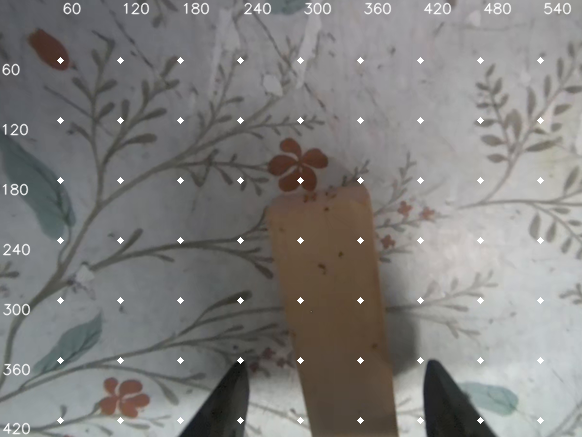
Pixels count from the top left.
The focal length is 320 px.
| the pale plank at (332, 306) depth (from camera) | 8.1 cm. |
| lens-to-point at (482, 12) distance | 7.0 cm. |
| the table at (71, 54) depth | 8.2 cm. |
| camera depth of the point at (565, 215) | 8.3 cm. |
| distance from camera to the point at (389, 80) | 7.7 cm. |
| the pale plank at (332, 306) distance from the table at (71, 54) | 8.3 cm. |
